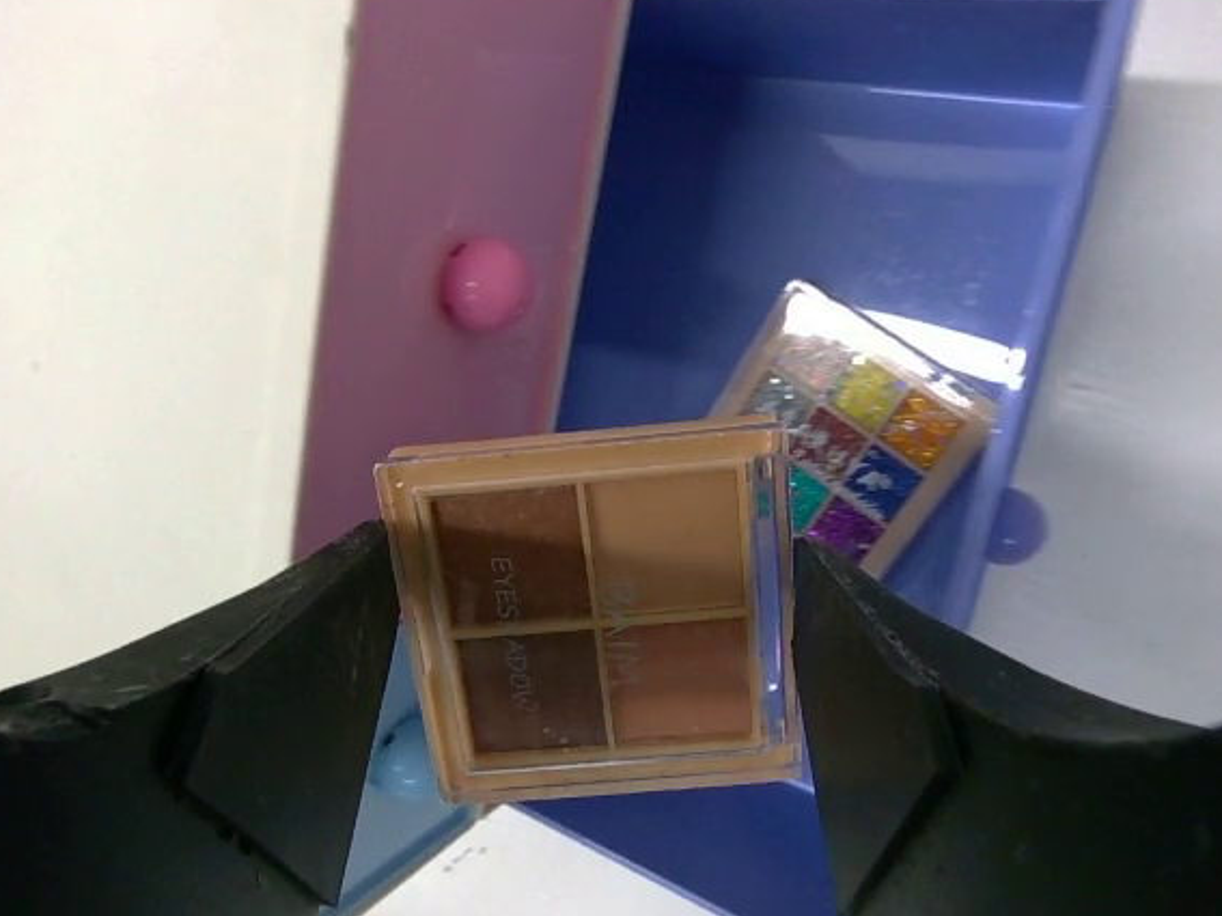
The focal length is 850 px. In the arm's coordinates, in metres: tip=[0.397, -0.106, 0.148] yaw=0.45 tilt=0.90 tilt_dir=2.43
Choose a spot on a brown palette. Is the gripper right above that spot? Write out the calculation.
Brown palette: at (608, 608)
Where the gripper would land: (595, 553)
Error right in the image ≈ 0.011 m
Error up in the image ≈ -0.004 m
Image right, in the arm's axes = (cos(yaw), sin(yaw)) = (cos(0.45), sin(0.45)) = (0.900, 0.435)
Image up, in the arm's axes = (-sin(yaw), cos(yaw)) = (-0.435, 0.900)
Move = error right * image right + error up * image up = 0.011 * (0.900, 0.435) + (-0.004) * (-0.435, 0.900) = (0.012, 0.001) m
Goal = tip + move = (0.397, -0.106) + (0.012, 0.001) = (0.409, -0.105) m
Length of the move = sqrt(0.012^2 + 0.001^2) = 0.012 m
Lined up (within 0.02 m)? 0.012 < 0.02, so yes
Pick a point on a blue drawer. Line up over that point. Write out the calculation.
Blue drawer: at (845, 149)
Where the gripper would land: (595, 553)
Error right in the image ≈ 0.012 m
Error up in the image ≈ 0.101 m
Image right, in the arm's axes = (cos(yaw), sin(yaw)) = (cos(0.45), sin(0.45)) = (0.900, 0.435)
Image up, in the arm's axes = (-sin(yaw), cos(yaw)) = (-0.435, 0.900)
Move = error right * image right + error up * image up = 0.012 * (0.900, 0.435) + 0.101 * (-0.435, 0.900) = (-0.033, 0.096) m
Goal = tip + move = (0.397, -0.106) + (-0.033, 0.096) = (0.364, -0.010) m
Length of the move = sqrt((-0.033)^2 + 0.096^2) = 0.102 m
Lined up before the move (within 0.02 m)? 0.102 >= 0.02, so no
